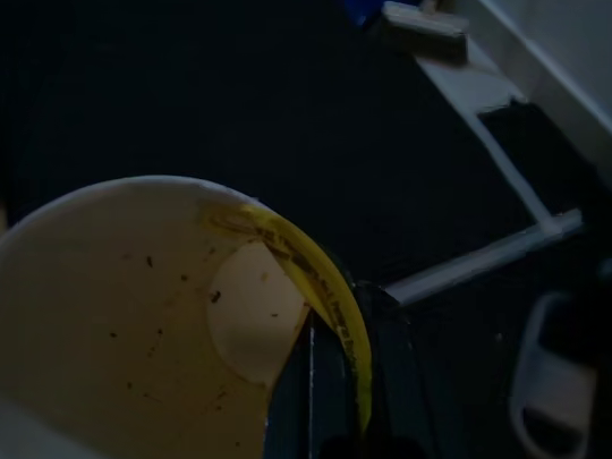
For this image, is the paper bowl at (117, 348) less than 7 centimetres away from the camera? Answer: No
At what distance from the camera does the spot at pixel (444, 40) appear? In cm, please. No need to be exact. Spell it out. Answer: Seventy-four centimetres
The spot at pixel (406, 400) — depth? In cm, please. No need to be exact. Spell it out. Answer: Seven centimetres
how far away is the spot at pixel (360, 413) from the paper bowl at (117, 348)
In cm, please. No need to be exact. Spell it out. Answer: Nine centimetres
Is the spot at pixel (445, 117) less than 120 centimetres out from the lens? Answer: Yes
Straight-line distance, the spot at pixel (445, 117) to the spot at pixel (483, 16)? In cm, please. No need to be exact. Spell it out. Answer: Twenty-one centimetres
